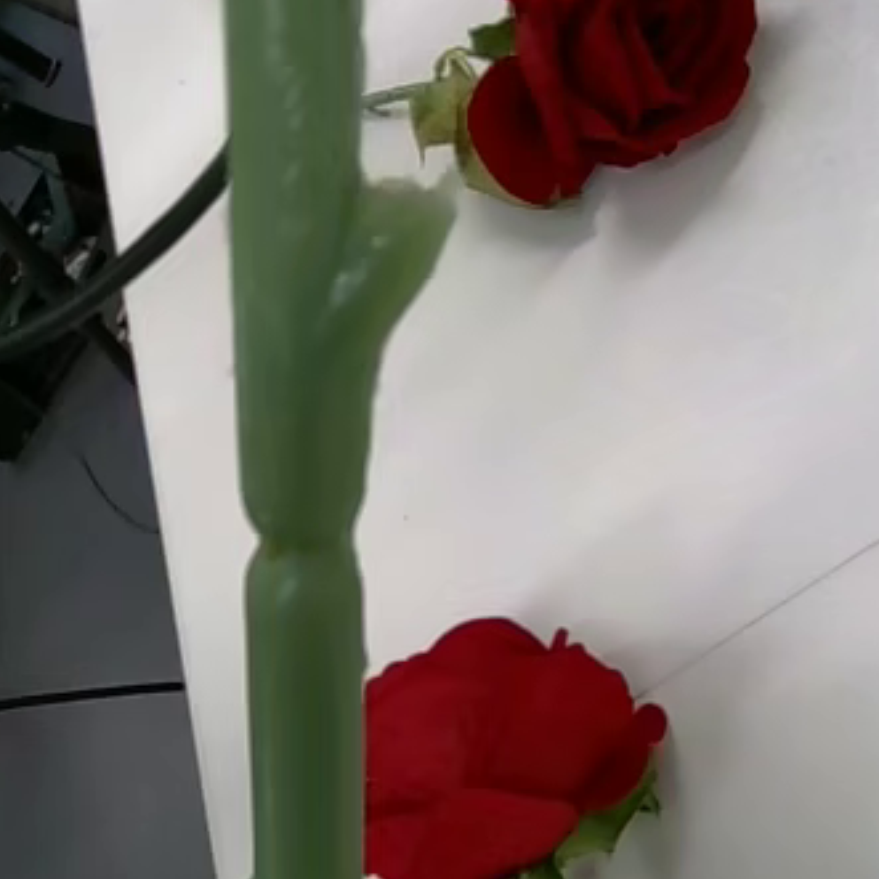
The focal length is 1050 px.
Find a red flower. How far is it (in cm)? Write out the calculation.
Location: (479, 755)
Opposite edges: (412, 659), (556, 846)
Apparent size = √((556 − 412)² + (846 − 659)²) = 236 px
Physical size ≈ 5.9 cm
Distance = focal length × physical size ÷ apparent size = 1050 × 5.9 ÷ 236 = 26.2 cm
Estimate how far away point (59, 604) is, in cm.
228.5
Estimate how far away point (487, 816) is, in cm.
25.0
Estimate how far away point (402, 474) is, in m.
0.398
